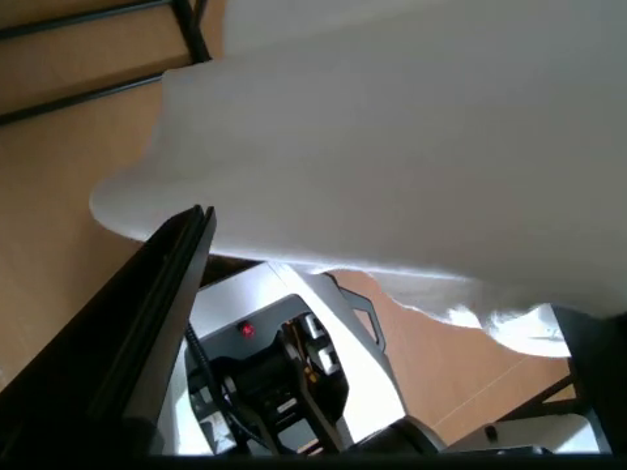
(1) Judge whether the point at [336, 391] lies more than 60 cm away from the camera.
A) No
B) Yes
Solution: B) Yes
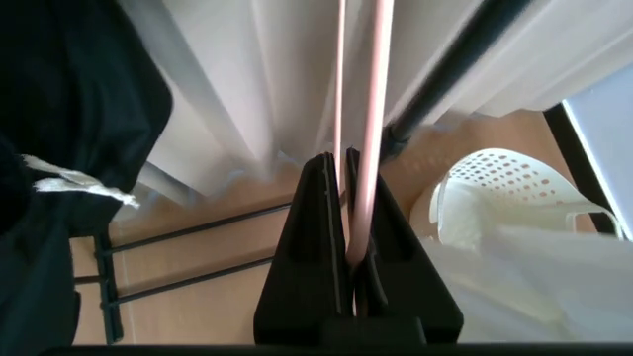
(2) Judge whether the point at [167, 214] lies more than 60 cm away from the camera.
A) No
B) Yes
Solution: B) Yes
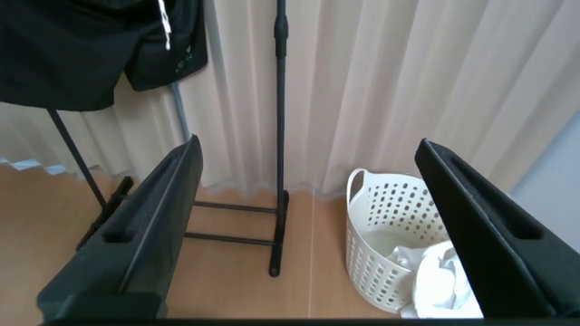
(3) Judge whether the point at [525, 101] lies more than 200 cm away from the camera.
A) Yes
B) No
Solution: B) No
